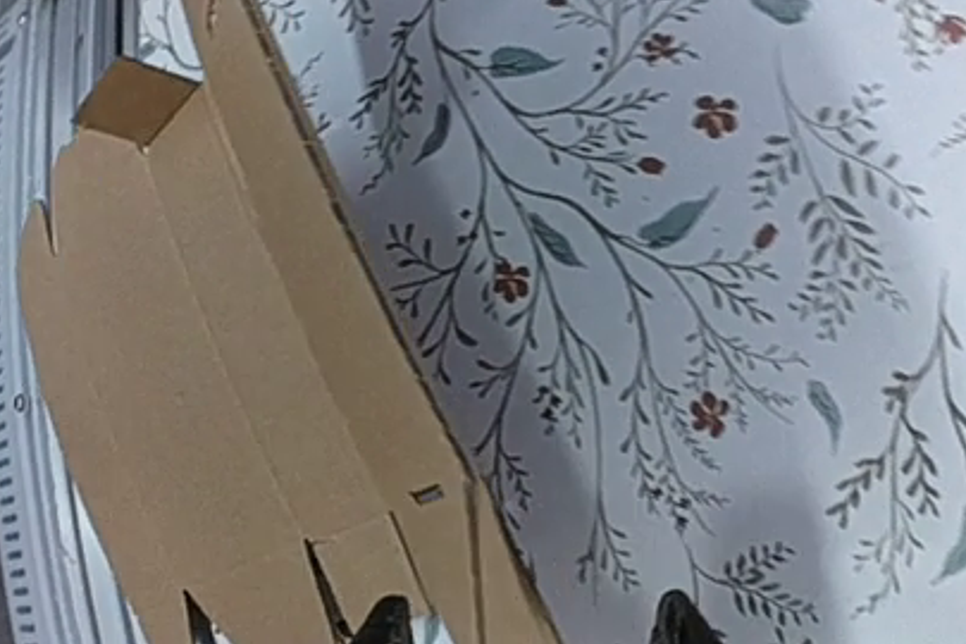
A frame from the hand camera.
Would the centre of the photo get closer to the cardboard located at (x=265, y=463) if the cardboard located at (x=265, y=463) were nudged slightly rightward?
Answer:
Yes
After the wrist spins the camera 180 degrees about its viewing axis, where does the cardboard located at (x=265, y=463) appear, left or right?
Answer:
Right
